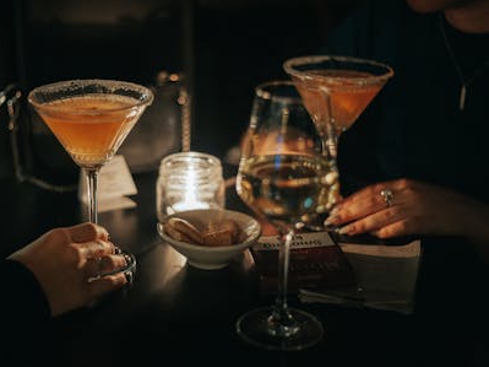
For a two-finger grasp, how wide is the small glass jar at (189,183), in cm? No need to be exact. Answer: 6 centimetres.
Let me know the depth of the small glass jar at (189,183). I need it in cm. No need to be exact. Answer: 105 centimetres.
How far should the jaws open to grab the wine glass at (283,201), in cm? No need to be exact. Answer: 7 centimetres.
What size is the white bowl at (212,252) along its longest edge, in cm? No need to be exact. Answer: 9 centimetres.
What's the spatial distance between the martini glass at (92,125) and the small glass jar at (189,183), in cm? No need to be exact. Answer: 17 centimetres.
